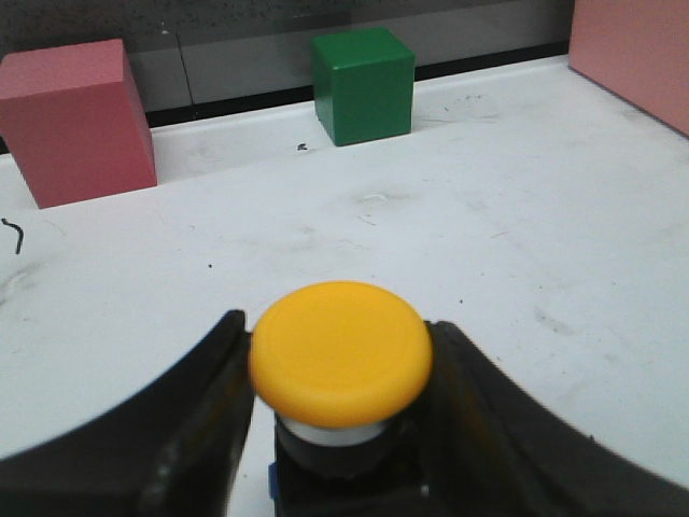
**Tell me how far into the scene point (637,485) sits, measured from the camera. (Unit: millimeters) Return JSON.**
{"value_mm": 65}

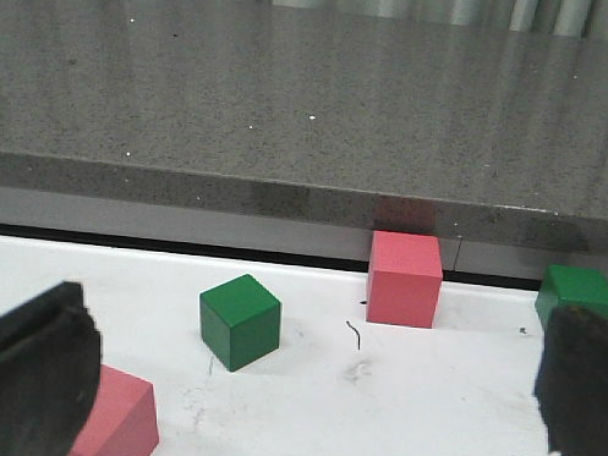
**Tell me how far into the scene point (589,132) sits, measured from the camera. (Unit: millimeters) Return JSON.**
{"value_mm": 692}

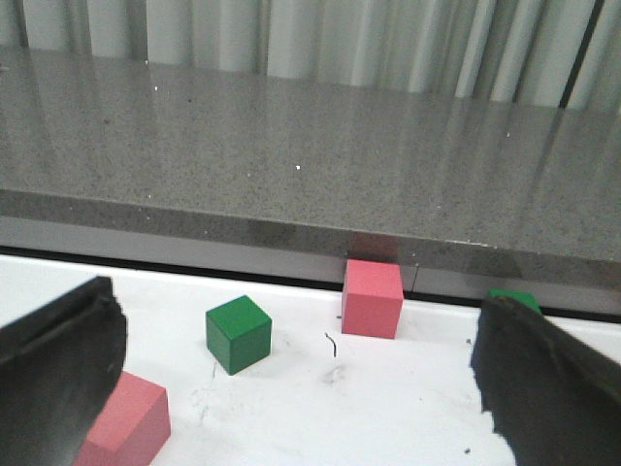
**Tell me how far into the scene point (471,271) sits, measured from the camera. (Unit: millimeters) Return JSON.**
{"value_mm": 558}

